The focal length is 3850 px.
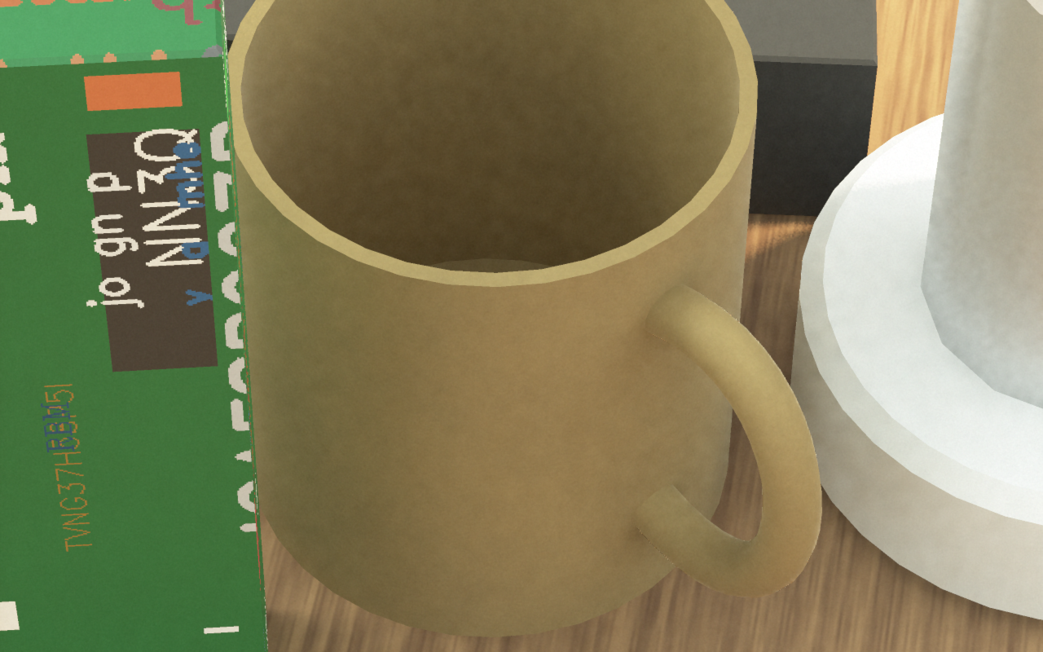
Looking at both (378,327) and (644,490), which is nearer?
(378,327)

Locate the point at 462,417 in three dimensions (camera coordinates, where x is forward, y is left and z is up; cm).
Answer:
(64.6, 1.0, -1.5)

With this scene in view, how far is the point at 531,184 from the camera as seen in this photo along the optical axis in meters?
0.73

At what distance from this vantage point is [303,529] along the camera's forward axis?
69.3cm

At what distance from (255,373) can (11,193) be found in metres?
0.13

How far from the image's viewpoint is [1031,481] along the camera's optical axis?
0.67 m

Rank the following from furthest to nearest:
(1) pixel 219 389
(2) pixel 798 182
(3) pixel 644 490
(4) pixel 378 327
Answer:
(2) pixel 798 182 > (3) pixel 644 490 > (4) pixel 378 327 > (1) pixel 219 389

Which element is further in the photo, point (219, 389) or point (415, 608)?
point (415, 608)

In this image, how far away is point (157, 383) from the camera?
0.59 m

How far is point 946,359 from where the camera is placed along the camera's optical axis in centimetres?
69.1

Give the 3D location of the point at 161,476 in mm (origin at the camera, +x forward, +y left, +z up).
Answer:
(605, 56, -24)

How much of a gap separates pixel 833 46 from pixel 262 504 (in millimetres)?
138

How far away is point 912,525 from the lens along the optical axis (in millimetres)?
689

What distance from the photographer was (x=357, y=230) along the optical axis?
727mm

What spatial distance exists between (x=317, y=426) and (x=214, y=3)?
140mm

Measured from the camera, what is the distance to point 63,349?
58.0cm

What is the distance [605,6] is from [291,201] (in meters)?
0.09
